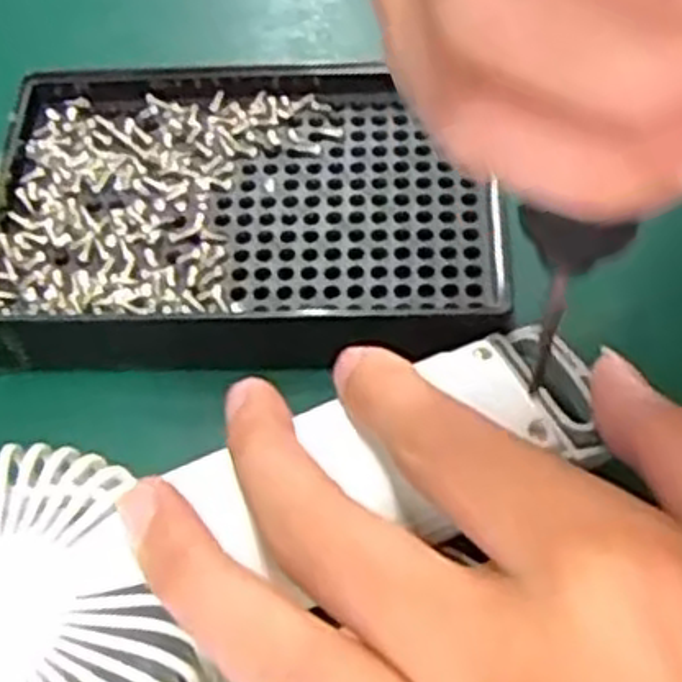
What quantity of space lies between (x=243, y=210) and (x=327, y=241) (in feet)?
0.084

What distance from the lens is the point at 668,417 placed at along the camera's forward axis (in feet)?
0.744

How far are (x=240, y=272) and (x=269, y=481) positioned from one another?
0.297 feet

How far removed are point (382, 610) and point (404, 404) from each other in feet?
0.146

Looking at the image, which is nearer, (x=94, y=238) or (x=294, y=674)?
(x=294, y=674)

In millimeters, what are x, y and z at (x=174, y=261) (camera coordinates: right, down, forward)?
(-44, -21, 277)

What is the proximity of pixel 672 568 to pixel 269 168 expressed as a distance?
0.558ft

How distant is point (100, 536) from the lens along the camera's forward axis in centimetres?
20.8

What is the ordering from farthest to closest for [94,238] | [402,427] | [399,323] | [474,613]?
[94,238], [399,323], [402,427], [474,613]

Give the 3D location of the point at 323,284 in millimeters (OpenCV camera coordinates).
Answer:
(-4, -15, 271)

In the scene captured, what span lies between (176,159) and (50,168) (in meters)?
0.036

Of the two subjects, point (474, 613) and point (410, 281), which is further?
point (410, 281)

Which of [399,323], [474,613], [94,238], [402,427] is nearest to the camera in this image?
[474,613]

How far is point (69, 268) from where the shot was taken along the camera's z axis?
10.91 inches

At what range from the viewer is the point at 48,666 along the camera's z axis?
196mm

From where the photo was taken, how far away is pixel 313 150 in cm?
29.6

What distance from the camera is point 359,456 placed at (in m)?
0.229

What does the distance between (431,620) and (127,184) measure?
0.542 ft

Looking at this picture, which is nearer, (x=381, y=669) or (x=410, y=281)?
(x=381, y=669)

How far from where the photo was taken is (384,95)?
305mm

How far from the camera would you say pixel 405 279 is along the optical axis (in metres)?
0.271

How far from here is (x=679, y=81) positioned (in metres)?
0.138

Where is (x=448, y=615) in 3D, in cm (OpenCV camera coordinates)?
(1.8, 4.5, 17.3)
